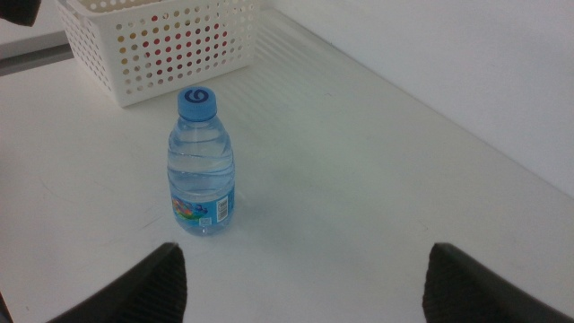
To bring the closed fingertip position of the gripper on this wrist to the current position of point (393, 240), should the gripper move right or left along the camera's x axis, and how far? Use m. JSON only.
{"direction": "right", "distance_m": 0.115}

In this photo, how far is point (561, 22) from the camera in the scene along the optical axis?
1.552 ft

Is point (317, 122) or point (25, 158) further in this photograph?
point (317, 122)

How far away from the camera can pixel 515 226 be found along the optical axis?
0.497 meters

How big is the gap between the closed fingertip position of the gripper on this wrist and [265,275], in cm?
31.0

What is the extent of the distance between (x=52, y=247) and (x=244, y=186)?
212 mm

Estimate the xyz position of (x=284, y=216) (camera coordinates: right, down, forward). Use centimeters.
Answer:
(-0.2, 6.4, 47.4)

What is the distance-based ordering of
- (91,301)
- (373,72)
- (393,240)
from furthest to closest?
1. (373,72)
2. (393,240)
3. (91,301)

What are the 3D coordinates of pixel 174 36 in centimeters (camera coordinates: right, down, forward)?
(-15.3, -17.1, 55.5)

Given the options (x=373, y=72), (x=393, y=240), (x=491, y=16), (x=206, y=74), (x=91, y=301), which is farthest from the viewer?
(x=373, y=72)

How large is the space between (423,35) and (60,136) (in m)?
0.536

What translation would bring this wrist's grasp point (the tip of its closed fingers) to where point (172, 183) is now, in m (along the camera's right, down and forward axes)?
(-0.112, -0.011, 0.256)

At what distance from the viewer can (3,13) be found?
11.81 inches

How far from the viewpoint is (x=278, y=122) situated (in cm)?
60.0

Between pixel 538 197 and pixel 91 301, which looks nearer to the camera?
pixel 91 301

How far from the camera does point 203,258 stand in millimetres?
423

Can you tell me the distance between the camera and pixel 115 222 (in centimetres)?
44.2

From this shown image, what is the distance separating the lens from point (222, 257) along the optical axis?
42.5 centimetres

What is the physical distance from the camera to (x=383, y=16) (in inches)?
26.30

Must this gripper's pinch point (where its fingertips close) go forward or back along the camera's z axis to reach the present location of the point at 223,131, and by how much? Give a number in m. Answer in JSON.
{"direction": "forward", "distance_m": 0.252}

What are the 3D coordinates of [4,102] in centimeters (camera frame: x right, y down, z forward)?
(-39.0, -8.1, 56.2)

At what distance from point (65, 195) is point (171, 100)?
0.210 meters

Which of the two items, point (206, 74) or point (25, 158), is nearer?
point (25, 158)

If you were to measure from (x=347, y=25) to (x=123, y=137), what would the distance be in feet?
1.441

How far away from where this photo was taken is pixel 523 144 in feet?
1.869

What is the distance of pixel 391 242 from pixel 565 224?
0.233 metres

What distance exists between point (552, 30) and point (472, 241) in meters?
0.269
